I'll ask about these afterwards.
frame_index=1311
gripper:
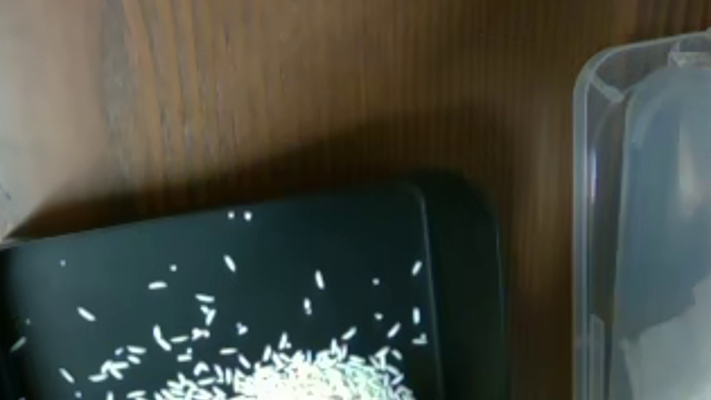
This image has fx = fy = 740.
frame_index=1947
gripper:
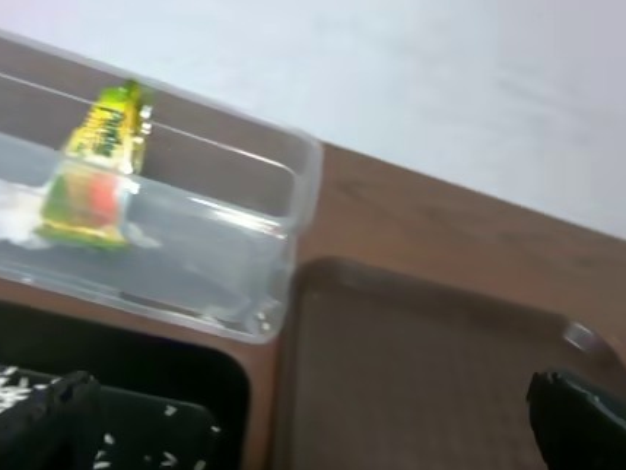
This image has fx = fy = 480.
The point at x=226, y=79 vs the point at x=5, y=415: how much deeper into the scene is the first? around 523 millimeters
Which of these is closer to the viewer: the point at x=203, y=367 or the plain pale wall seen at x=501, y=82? the point at x=203, y=367
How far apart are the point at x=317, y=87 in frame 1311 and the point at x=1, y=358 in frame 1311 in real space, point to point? around 152 millimeters
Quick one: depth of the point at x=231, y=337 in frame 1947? around 317 millimeters
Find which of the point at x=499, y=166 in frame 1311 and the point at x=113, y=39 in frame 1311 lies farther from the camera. the point at x=499, y=166 in frame 1311
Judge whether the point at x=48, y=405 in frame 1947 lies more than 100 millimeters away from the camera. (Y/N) N
